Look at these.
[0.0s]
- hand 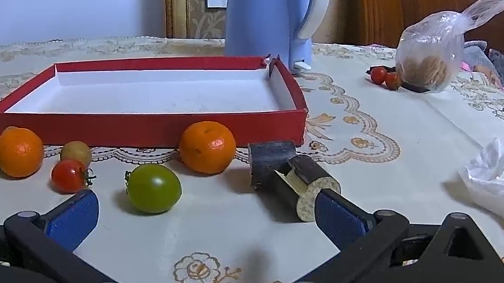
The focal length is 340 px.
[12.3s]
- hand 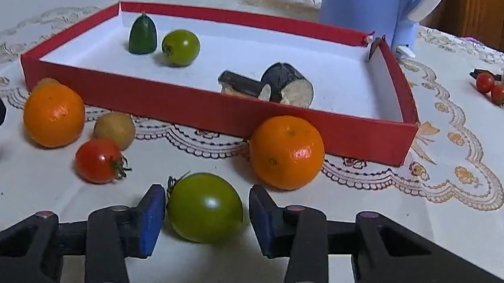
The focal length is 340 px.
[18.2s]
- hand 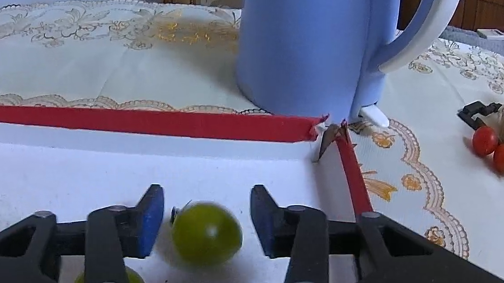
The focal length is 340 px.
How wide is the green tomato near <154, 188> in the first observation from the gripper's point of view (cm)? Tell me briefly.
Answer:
Around 3.6 cm across.
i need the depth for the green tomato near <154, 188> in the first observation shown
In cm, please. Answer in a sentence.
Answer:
Its depth is about 20.4 cm.
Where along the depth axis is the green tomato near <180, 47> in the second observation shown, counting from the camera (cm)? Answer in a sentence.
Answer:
The depth is 30.0 cm.
